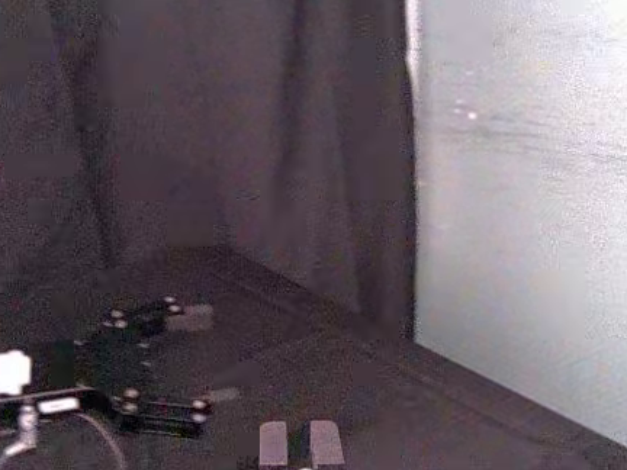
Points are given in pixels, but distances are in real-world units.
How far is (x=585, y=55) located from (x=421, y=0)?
0.255 m

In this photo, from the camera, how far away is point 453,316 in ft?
3.162

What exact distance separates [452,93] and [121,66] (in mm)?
473

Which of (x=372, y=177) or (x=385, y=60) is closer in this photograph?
(x=385, y=60)

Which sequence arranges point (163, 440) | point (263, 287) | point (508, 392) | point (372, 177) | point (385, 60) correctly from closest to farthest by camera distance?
point (163, 440), point (508, 392), point (263, 287), point (385, 60), point (372, 177)

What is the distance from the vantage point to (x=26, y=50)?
67.2 centimetres

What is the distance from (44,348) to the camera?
0.370 m

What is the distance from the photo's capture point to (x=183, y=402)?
0.355 metres

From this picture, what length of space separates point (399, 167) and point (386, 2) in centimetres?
24.3

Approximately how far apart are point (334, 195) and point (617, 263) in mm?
403

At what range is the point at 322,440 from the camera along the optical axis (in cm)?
15.1

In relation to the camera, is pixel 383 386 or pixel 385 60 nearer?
pixel 383 386

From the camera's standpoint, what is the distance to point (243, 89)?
2.742ft

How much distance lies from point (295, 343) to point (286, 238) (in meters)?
0.344

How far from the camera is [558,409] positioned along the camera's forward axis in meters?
0.861

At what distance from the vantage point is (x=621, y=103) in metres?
0.684

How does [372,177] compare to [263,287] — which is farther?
[372,177]

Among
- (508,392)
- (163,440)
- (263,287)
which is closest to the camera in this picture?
(163,440)

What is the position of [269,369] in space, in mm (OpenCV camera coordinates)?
(-45, 133, 569)

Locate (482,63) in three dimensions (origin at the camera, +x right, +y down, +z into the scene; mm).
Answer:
(230, -236, 801)

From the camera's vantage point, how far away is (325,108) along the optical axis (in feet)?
2.885

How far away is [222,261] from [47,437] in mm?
397

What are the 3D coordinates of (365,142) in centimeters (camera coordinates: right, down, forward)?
(7.9, -14.3, 89.8)
